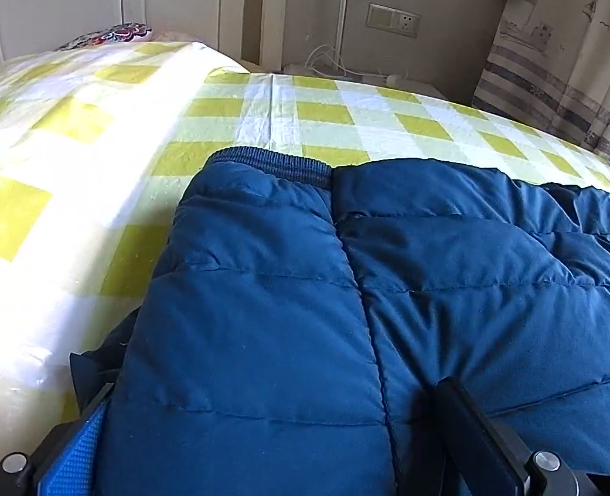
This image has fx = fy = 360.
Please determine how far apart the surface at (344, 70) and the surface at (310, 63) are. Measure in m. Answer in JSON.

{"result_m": 0.119}

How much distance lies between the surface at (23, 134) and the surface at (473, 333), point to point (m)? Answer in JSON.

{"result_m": 0.300}

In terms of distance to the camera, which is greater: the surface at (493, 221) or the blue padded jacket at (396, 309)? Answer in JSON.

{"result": "surface at (493, 221)"}

